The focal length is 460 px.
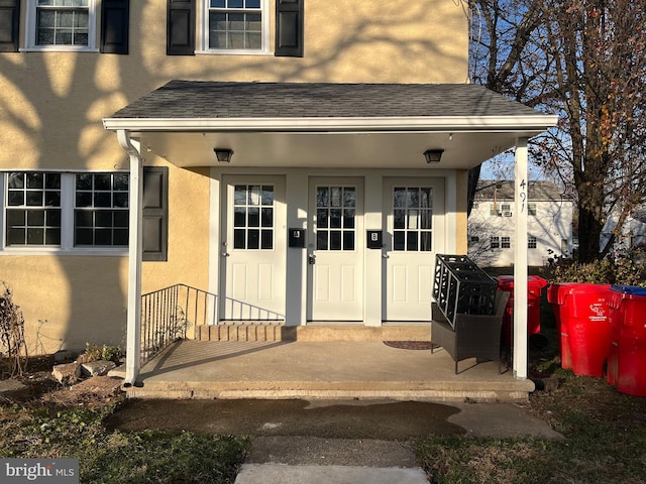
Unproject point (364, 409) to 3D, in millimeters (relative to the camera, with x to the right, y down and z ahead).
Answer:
(400, 1603, 4379)

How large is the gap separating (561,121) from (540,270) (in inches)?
451

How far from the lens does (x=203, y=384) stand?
4672 millimetres

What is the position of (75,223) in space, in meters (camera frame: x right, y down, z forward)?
(-3.60, -0.27, 6.67)

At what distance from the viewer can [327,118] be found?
4680 mm

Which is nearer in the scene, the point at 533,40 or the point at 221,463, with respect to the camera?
the point at 221,463

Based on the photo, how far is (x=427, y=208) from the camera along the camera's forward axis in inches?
272

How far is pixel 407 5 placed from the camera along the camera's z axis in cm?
686

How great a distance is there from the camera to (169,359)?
5.45 metres

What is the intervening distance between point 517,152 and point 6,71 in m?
7.02

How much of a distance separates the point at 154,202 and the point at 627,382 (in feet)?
20.4

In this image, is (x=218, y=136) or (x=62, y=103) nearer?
(x=218, y=136)

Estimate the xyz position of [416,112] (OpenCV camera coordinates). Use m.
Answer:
(0.98, -1.36, 4.82)

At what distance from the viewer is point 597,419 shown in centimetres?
420

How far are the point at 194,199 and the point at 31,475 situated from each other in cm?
415

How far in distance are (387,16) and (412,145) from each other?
2.71 metres

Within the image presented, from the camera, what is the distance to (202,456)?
340 centimetres

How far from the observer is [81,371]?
18.2ft

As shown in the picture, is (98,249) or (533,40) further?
(533,40)

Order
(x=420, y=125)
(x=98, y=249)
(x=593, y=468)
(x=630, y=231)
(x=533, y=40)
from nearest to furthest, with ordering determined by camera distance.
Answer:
1. (x=593, y=468)
2. (x=420, y=125)
3. (x=98, y=249)
4. (x=630, y=231)
5. (x=533, y=40)

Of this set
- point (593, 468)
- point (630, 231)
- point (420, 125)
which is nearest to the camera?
point (593, 468)

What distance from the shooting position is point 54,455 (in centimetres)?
340

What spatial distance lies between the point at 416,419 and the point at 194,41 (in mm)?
5909
